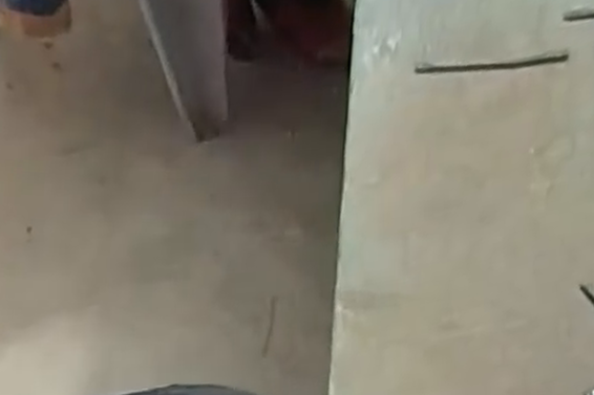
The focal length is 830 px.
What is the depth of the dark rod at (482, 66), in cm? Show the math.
Edge pixels: (414, 71), (568, 58)
Physical span ≈ 9.4 cm
Span in the image = √((568 - 414)² + (71 - 58)²) = 155 px
Depth = focal length × physical span / span in the image = 830 × 9.4 / 155 = 50.3 cm
